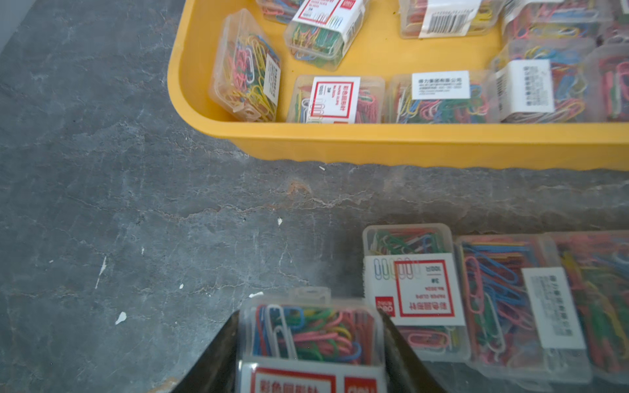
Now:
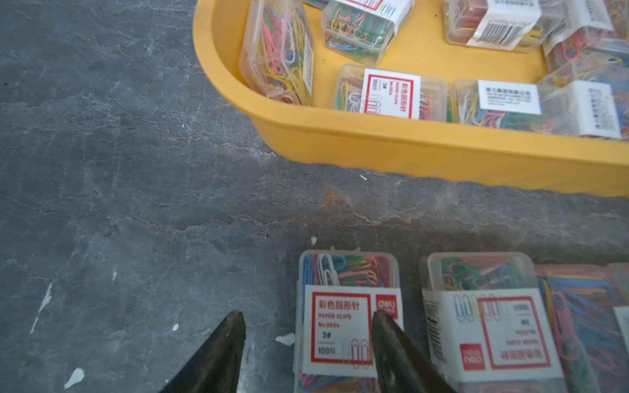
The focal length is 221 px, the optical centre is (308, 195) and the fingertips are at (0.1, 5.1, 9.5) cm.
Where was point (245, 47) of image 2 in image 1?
[213, 76]
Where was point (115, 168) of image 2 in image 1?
[142, 175]
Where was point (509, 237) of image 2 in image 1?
[451, 212]
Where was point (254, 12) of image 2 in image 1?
[220, 46]
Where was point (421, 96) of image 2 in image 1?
[363, 94]
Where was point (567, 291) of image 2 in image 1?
[482, 256]
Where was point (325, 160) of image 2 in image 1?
[285, 158]
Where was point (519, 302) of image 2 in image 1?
[431, 264]
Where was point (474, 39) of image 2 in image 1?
[424, 32]
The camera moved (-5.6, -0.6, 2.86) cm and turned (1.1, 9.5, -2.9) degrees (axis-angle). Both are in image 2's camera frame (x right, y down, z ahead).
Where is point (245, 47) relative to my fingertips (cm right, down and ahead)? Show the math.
In image 1: (213, 76)
Lens distortion: small
With the camera's turn undone = (213, 76) rotated by (-1.1, -9.5, 2.9) degrees = (174, 65)
Parallax in x = 174 - 245 = -71 px
Pixels from centre = 174 - 308 = -134 px
Depth = (focal length * move right - pixels from centre * move ahead) / parallax = (221 * (-5.6) - (-134) * 2.86) / (-71) = (-1237.6 - (-383.24)) / (-71) = -854.36 / (-71) = 12.0 cm
Right of the camera: about -3.4 cm
Down from the camera: about -7.5 cm
From the fingertips = (right, down, depth) - fingertips = (-3.4, -7.5, 12.0) - (0.1, 5.1, 9.5) = (-3.5, -12.6, 2.5) cm
Would the fingertips close on that exact spot? no
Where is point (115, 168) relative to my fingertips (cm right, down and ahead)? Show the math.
In image 1: (142, 175)
Lens distortion: small
With the camera's turn undone = (142, 175) rotated by (-1.1, -9.5, 2.9) degrees = (78, 166)
Parallax in x = 78 - 115 = -37 px
Pixels from centre = 78 - 308 = -230 px
Depth = (focal length * move right - pixels from centre * move ahead) / parallax = (221 * (-5.6) - (-230) * 2.86) / (-37) = (-1237.6 - (-657.8)) / (-37) = -579.8 / (-37) = 15.7 cm
Right of the camera = (x - centre x) * depth / focal length = (115 - 308) * 15.7 / 221 = -13.7 cm
Down from the camera = (y - centre y) * depth / focal length = (168 - 195) * 15.7 / 221 = -1.9 cm
From the fingertips = (right, down, depth) - fingertips = (-13.7, -1.9, 15.7) - (0.1, 5.1, 9.5) = (-13.8, -7.0, 6.2) cm
Would the fingertips close on that exact spot? no
